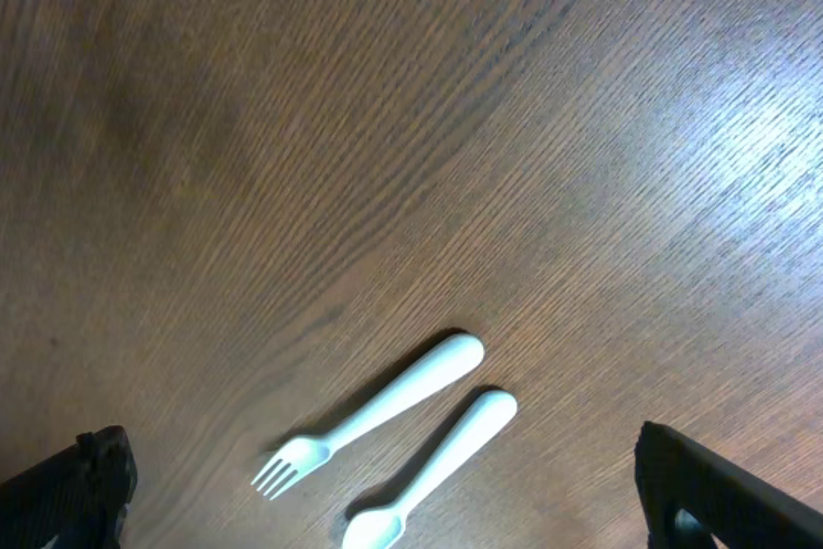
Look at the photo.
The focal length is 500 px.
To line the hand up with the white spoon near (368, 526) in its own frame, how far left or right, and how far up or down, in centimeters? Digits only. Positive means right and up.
[-0.3, -20.1]
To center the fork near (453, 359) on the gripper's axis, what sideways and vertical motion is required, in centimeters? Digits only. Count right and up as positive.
[4.0, -7.0]
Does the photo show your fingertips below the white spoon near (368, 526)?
no
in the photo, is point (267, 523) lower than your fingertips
yes
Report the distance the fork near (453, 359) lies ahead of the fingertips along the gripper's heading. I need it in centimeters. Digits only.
13.5
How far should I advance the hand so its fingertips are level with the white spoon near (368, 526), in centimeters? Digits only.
14.2
